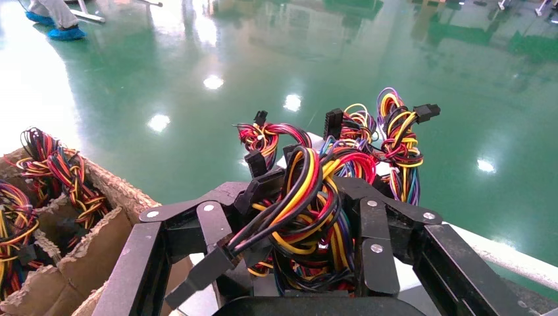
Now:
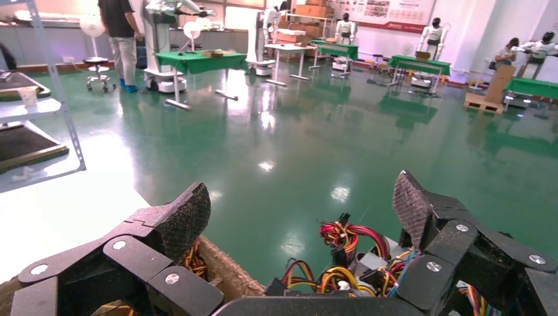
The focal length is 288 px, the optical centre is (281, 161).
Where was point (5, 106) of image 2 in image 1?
out of view
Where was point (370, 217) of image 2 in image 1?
[319, 122]
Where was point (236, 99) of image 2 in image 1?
[160, 5]
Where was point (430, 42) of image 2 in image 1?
out of view
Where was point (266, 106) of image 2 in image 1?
[200, 12]
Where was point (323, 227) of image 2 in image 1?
[241, 132]
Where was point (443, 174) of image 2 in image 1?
[389, 71]
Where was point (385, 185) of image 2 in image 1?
[333, 88]
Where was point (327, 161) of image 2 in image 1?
[272, 69]
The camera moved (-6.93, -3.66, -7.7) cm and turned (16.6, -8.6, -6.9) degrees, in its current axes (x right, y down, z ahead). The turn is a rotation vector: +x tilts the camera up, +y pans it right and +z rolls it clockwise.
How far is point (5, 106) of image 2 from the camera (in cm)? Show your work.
Same point in image 1: out of view, so can't triangulate
Estimated depth ≈ 138.3 cm
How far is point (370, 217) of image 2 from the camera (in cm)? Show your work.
Same point in image 1: (319, 122)
Lens distortion: small
Without the rotation = (319, 122) rotated by (-16.6, 8.6, 6.9) degrees = (364, 214)
Shift in x = 364 − 370 = -6 px, too small to triangulate
Estimated depth ≈ 202.7 cm
